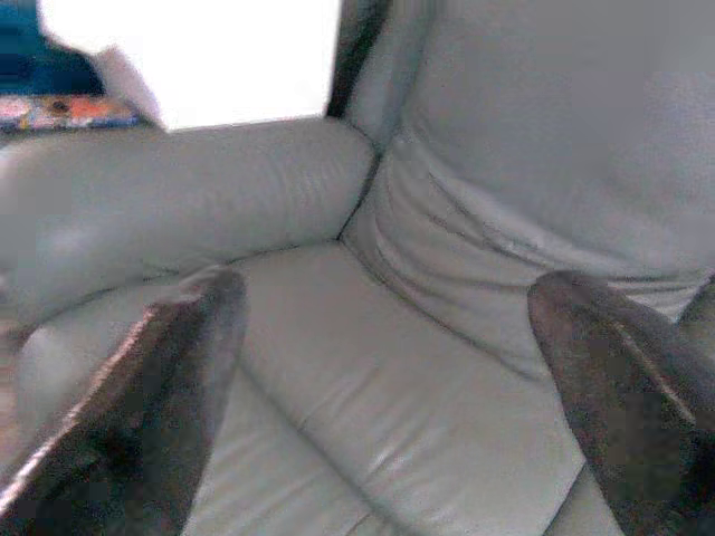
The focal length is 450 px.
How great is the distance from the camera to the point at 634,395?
6.7cm

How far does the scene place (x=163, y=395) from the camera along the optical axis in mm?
63

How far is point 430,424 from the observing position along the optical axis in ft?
1.75

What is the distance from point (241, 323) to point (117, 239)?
1.877ft

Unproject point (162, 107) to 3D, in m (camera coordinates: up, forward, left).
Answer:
(0.236, 0.698, 0.300)

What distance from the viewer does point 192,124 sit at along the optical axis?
0.74 metres

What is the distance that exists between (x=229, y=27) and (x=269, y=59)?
8.6 centimetres

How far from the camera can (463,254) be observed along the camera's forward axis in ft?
2.19

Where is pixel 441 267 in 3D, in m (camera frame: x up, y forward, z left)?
(-0.008, 0.683, -0.124)

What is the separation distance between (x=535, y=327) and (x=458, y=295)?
0.57 metres

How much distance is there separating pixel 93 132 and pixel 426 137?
1.666ft

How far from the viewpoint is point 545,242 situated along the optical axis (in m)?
0.60

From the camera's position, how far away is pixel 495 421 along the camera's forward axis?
21.64 inches

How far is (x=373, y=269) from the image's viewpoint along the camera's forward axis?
759mm

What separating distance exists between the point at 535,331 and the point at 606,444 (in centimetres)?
3.2

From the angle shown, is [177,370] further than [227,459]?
No

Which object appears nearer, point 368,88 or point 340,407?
point 340,407

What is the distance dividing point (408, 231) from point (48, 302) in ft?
1.64

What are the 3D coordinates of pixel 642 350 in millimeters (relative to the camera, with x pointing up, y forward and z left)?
(-13, 68, -42)

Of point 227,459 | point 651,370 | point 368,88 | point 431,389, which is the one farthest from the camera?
point 368,88

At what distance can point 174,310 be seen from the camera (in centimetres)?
7.4

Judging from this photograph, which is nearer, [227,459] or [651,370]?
[651,370]

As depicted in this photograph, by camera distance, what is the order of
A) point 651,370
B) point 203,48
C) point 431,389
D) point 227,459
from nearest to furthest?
1. point 651,370
2. point 227,459
3. point 431,389
4. point 203,48
